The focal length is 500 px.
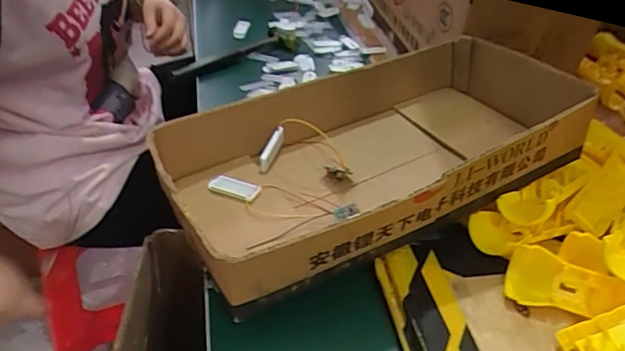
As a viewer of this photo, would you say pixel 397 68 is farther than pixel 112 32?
No

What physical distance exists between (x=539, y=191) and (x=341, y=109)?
9.59 inches

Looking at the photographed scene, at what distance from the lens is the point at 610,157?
0.599m

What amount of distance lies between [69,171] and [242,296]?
0.493 m

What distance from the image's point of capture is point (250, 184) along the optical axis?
0.524 metres

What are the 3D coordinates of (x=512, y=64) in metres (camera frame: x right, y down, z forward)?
(0.241, -0.134, 0.606)

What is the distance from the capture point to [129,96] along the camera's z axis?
88.6 centimetres

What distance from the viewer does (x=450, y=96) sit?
0.665 meters

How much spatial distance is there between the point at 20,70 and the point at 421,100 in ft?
1.741

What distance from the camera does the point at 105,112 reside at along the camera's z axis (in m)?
0.793

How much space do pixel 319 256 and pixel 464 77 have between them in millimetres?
409

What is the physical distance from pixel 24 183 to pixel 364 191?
51.9cm

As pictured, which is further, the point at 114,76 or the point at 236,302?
the point at 114,76

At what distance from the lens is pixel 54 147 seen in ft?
2.414

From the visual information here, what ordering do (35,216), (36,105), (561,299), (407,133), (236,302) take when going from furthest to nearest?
1. (35,216)
2. (36,105)
3. (407,133)
4. (561,299)
5. (236,302)

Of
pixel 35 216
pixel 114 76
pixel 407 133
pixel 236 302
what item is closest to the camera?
pixel 236 302

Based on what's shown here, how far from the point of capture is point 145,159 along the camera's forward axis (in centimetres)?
83.2

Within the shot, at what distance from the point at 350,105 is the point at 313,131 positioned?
7.0cm

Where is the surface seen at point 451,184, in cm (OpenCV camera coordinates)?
(12.2, 0.8, 43.9)

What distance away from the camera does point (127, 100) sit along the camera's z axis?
0.877 m

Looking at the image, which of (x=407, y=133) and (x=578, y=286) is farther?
(x=407, y=133)

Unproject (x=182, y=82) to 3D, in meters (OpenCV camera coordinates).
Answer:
(-0.209, -0.150, 0.807)

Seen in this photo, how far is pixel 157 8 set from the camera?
75.2 centimetres
